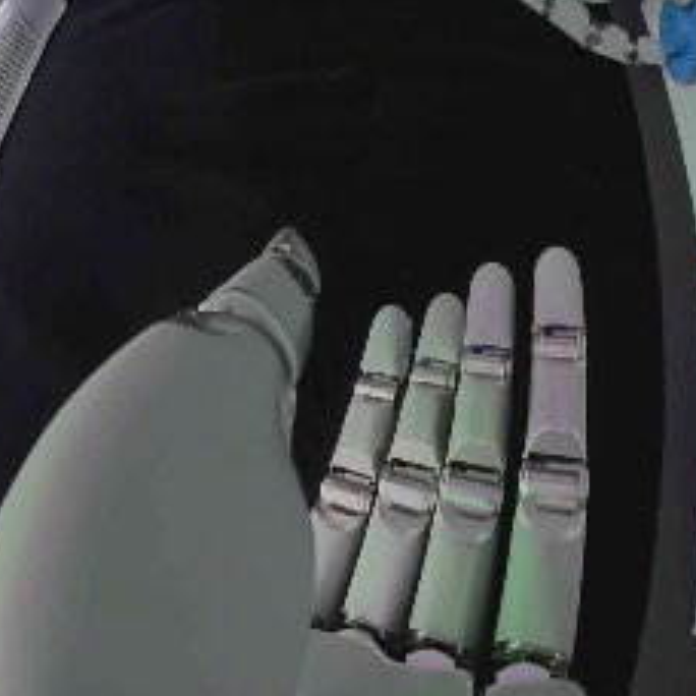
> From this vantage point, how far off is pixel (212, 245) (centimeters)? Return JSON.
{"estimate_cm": 71.6}
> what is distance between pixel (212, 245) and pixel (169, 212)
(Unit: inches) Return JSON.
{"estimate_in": 5.2}
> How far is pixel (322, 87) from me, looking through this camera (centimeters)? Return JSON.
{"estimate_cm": 76.1}
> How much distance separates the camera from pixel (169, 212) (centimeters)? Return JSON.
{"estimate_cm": 75.5}
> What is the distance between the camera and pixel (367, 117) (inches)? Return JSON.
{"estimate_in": 28.6}
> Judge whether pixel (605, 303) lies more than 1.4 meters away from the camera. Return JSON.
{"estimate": false}
